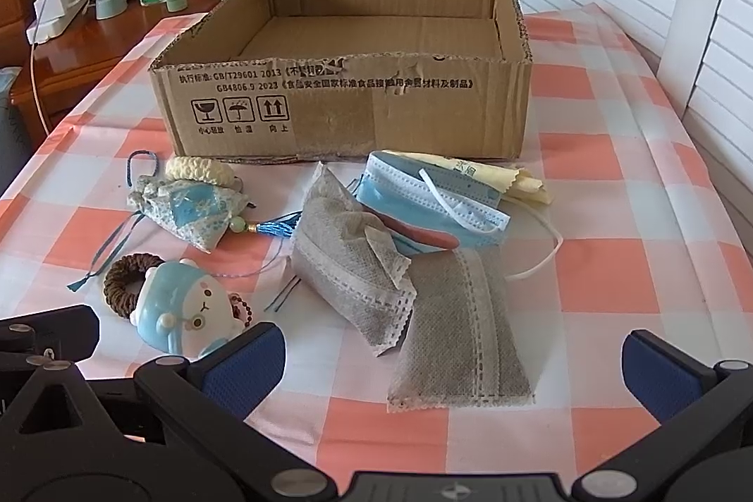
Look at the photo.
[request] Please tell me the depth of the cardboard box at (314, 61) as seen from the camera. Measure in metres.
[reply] 0.305 metres.
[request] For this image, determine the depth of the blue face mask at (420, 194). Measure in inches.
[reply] 11.1 inches.
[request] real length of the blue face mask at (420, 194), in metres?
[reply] 0.084 metres.
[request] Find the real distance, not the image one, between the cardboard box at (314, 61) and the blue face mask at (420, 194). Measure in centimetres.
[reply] 10.9 centimetres.
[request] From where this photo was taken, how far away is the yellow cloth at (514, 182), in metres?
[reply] 0.296 metres.
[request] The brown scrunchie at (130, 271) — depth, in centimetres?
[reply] 26.1 centimetres.
